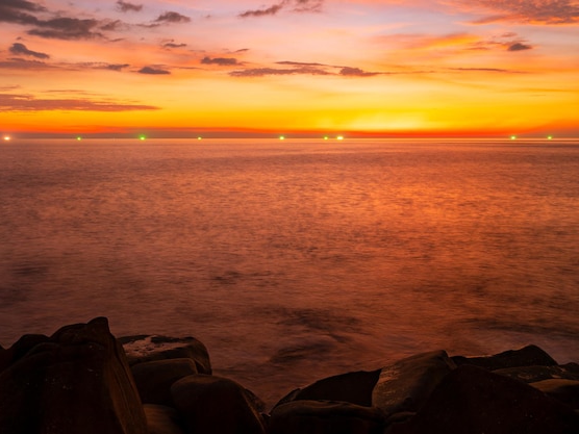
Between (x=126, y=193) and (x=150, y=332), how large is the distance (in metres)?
29.3

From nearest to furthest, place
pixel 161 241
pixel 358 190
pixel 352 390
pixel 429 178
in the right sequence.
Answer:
pixel 352 390 < pixel 161 241 < pixel 358 190 < pixel 429 178

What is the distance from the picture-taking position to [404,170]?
70.5m

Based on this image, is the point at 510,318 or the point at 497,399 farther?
the point at 510,318

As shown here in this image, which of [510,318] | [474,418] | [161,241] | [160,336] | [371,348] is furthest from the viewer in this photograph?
[161,241]

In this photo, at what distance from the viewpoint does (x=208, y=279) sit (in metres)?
13.7

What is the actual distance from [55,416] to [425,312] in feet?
27.1

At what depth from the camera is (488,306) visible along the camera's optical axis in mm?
11585

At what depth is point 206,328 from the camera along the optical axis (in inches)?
394

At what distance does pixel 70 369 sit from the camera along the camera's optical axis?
13.3 feet

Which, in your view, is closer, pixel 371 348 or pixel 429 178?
pixel 371 348

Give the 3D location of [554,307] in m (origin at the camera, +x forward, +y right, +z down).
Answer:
(11.54, 4.94, 1.69)

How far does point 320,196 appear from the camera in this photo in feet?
121

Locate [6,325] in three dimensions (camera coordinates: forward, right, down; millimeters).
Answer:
(10180, -4660, 1785)

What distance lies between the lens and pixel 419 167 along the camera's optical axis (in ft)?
257

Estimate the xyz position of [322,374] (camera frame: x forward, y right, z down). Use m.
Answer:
(8.06, 0.43, 2.05)

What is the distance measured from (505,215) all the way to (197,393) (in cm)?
2389

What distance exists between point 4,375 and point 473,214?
2526cm

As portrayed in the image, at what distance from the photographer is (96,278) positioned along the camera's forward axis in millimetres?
13665

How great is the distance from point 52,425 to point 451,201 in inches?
1249

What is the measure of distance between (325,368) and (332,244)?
10.9 m

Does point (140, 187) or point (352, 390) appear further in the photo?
point (140, 187)

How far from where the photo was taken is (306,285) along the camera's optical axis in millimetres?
13173
